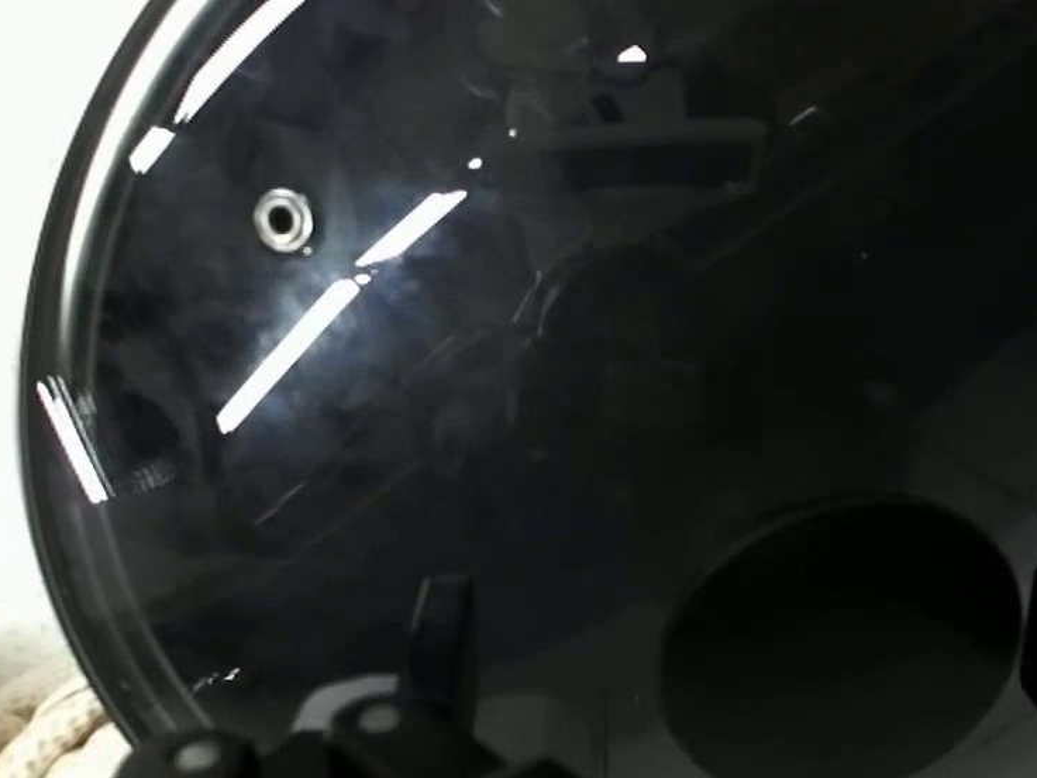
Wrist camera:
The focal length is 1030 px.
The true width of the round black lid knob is 0.057m.
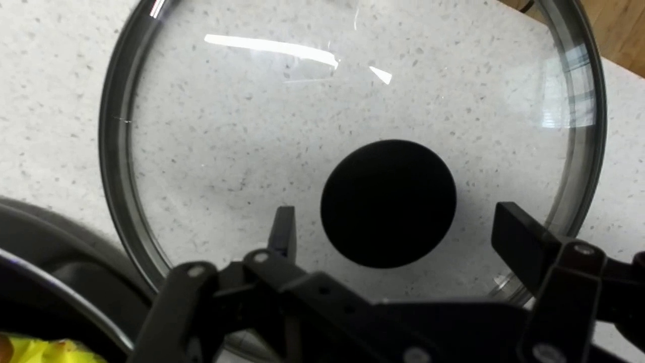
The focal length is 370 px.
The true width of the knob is 0.057m.
